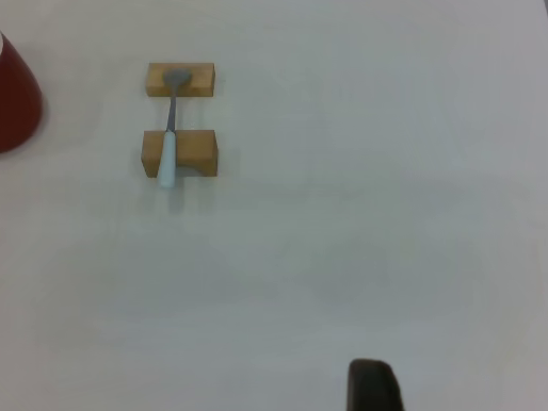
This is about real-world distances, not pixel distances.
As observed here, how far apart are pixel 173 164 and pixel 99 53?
179 mm

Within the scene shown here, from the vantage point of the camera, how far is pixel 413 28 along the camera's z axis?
65.7 cm

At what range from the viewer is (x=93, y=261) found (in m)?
0.527

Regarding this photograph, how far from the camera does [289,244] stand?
0.534 m

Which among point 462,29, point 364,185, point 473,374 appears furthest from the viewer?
point 462,29

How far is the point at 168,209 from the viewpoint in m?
0.552

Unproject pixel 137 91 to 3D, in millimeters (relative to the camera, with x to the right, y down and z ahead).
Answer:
(-130, -109, 618)

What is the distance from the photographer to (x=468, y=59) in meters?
0.636

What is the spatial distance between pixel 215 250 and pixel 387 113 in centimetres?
20.7

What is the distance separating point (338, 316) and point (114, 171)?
23.4 centimetres

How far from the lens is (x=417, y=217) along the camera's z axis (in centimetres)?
54.6

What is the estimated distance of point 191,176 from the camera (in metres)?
0.569

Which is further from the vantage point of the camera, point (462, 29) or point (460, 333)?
point (462, 29)

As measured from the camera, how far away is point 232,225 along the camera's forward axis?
54.4cm

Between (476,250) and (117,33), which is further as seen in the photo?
(117,33)

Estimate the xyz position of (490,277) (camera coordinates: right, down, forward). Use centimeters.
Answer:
(17.1, 5.7, 51.8)

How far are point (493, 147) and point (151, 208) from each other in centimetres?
30.3

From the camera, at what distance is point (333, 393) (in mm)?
472

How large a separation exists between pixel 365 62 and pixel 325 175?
0.137 meters

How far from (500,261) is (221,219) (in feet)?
0.751

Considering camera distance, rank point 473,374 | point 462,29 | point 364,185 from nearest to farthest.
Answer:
point 473,374
point 364,185
point 462,29

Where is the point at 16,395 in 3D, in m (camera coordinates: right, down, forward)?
(-0.189, 0.140, 0.472)

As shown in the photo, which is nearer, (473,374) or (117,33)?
(473,374)
